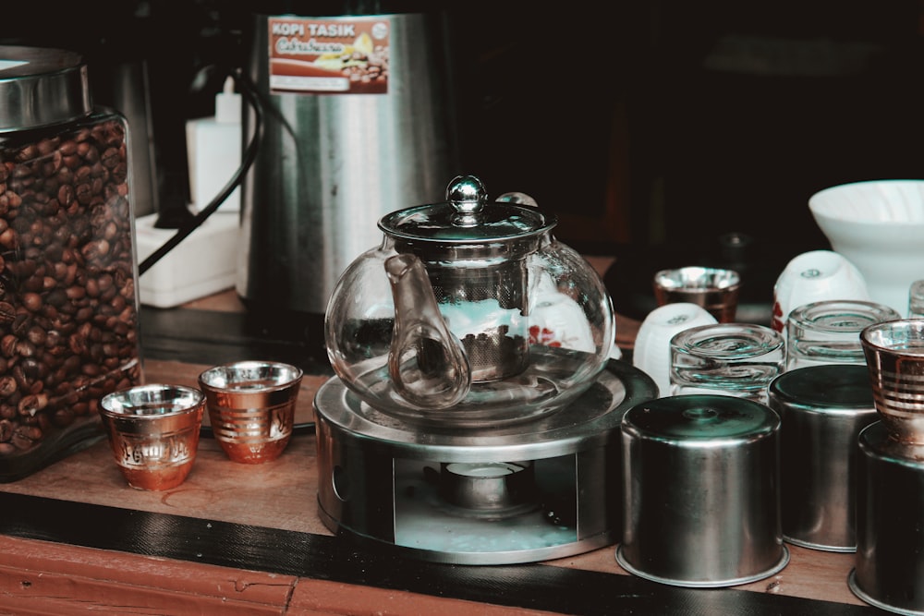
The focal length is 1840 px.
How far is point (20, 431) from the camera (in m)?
1.013
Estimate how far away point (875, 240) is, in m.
1.094
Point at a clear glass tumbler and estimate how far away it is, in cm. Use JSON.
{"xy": [726, 360], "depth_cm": 94.0}
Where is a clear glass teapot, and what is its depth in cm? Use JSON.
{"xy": [469, 314], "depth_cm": 91.7}
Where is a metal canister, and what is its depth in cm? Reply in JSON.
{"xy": [701, 490], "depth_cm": 85.7}
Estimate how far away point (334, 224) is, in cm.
124.7
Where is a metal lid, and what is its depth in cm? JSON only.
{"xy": [466, 218], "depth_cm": 91.4}
